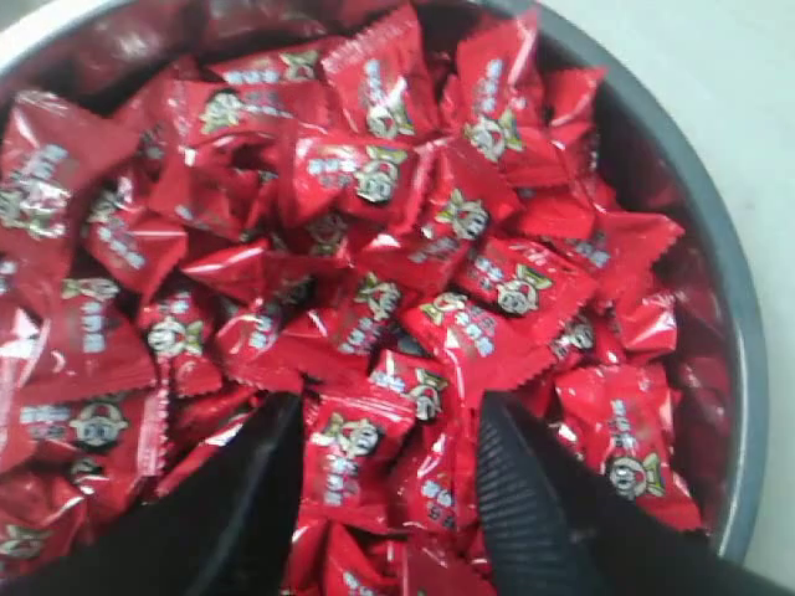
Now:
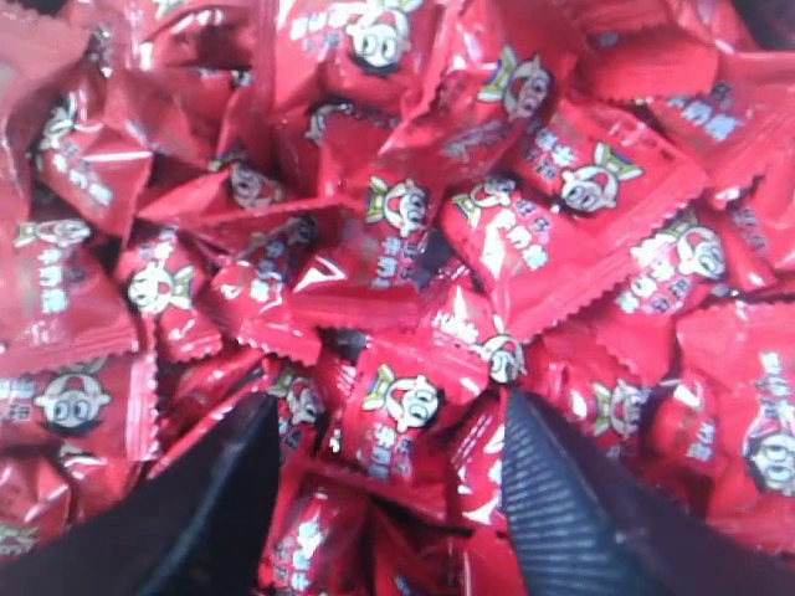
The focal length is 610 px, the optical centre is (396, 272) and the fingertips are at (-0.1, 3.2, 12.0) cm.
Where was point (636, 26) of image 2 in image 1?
[548, 184]
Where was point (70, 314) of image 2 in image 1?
[105, 355]
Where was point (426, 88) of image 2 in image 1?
[407, 214]
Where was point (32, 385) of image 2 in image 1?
[68, 410]
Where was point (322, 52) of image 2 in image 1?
[336, 189]
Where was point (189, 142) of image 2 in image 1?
[227, 219]
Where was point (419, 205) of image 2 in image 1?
[394, 302]
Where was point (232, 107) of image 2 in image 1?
[260, 196]
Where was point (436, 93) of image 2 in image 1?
[415, 218]
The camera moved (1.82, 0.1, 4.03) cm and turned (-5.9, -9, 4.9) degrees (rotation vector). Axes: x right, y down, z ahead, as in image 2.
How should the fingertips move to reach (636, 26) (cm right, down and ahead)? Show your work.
Same point in image 1: (548, 184)
Lens distortion: small
Corrected for the turn = (548, 184) rotated by (5.9, 9, -4.9) degrees = (648, 94)
Disparity in y = 94 - 26 = 68 px
Pixels from centre = 94 - 272 = -178 px
Depth = (focal length × move down - pixels from centre × move ahead) / disparity = (610 × 0.1 - (-178) × 4.03) / 68 = (61 - (-717.34)) / 68 = 778.34 / 68 = 11.4 cm
Right of the camera = (x - centre x) × depth / focal length = (636 - 396) × 11.4 / 610 = 4.5 cm
Down from the camera = (y - centre y) × depth / focal length = (26 - 272) × 11.4 / 610 = -4.6 cm
Offset = (right, down, depth) - fingertips = (4.5, -4.6, 11.4) - (-0.1, 3.2, 12.0) = (4.6, -7.8, -0.6) cm
Is that point where the fingertips would close? no
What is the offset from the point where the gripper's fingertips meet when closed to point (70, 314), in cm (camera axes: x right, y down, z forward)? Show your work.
Same point in image 1: (105, 355)
Lens distortion: small
Corrected for the turn = (105, 355) rotated by (5.9, 9, -4.9) degrees = (222, 308)
Disparity in x = 222 - 70 = 152 px
Pixels from centre = 222 - 396 = -174 px
Depth = (focal length × move right - pixels from centre × move ahead) / disparity = (610 × 1.82 - (-174) × 4.03) / 152 = (1110.2 - (-701.22)) / 152 = 1811.42 / 152 = 11.9 cm
Right of the camera = (x - centre x) × depth / focal length = (70 - 396) × 11.9 / 610 = -6.4 cm
Down from the camera = (y - centre y) × depth / focal length = (314 - 272) × 11.9 / 610 = 0.8 cm
Offset = (right, down, depth) - fingertips = (-6.4, 0.8, 11.9) - (-0.1, 3.2, 12.0) = (-6.3, -2.4, -0.1) cm
Is that point where the fingertips would close? no
